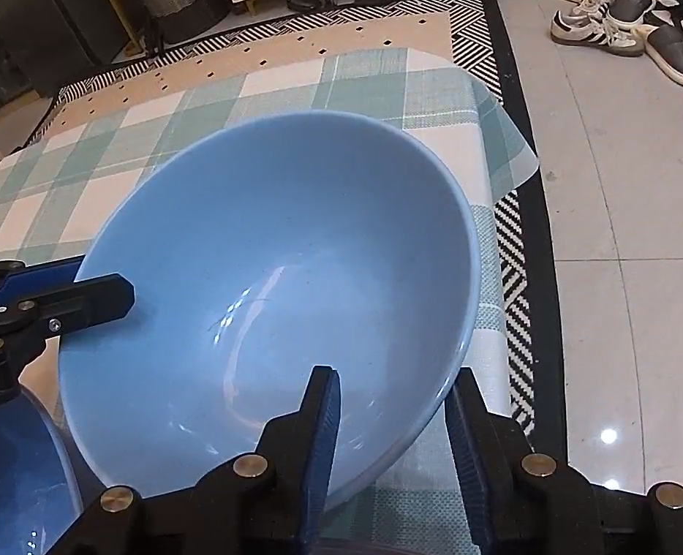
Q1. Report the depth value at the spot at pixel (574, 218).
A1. The distance between the lens and the spot at pixel (574, 218) is 81.6 centimeters.

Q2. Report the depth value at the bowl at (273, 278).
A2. The distance between the lens and the bowl at (273, 278) is 22.8 centimeters.

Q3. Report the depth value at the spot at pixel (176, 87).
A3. The distance between the lens and the spot at pixel (176, 87) is 151.0 centimeters.

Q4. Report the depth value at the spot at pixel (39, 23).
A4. The distance between the lens and the spot at pixel (39, 23) is 159.1 centimeters.

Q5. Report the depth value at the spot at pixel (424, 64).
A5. The distance between the lens and the spot at pixel (424, 64) is 37.8 centimeters.

